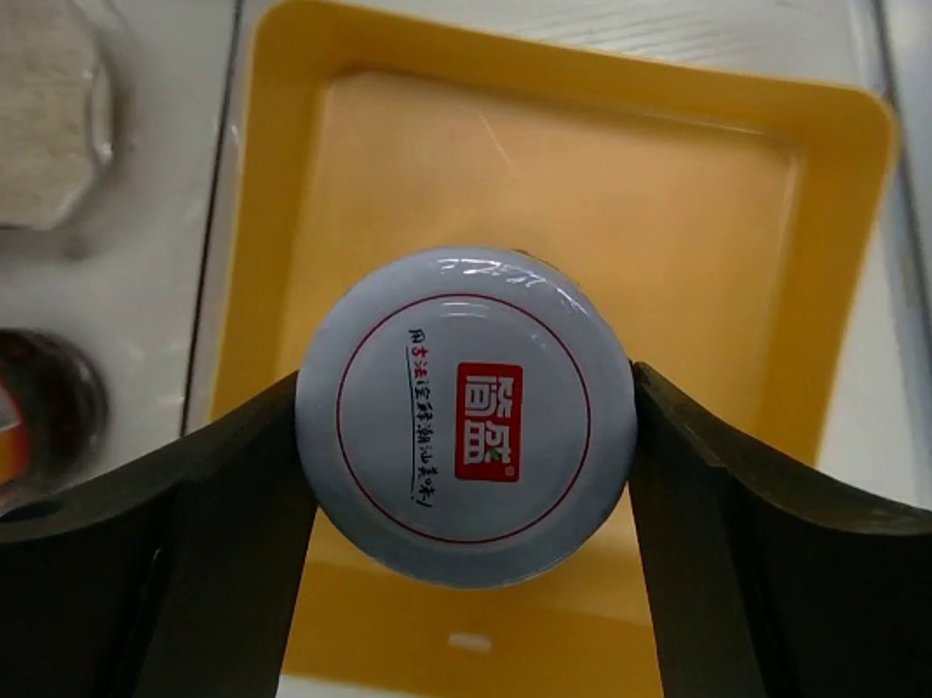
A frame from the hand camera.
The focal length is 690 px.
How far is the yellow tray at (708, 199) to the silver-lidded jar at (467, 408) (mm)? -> Roughly 175 millimeters in a straight line.
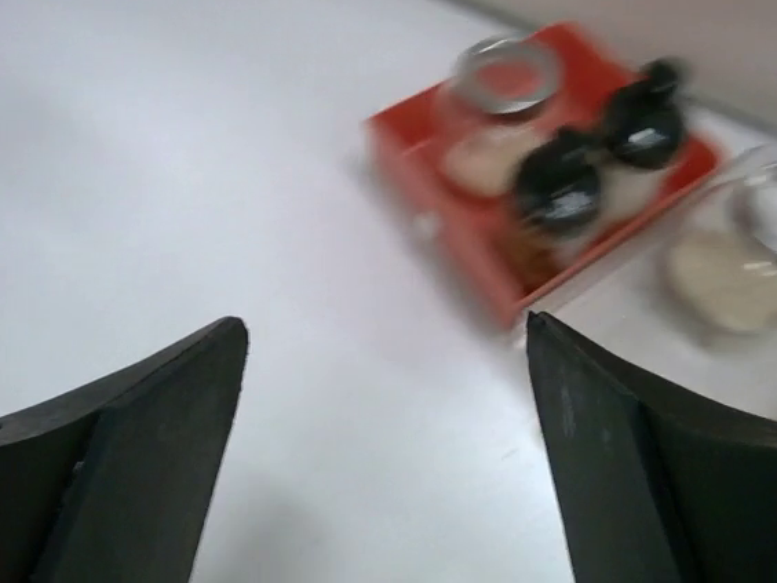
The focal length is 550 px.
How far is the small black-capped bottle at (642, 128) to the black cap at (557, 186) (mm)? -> Roughly 70 millimeters in a straight line.
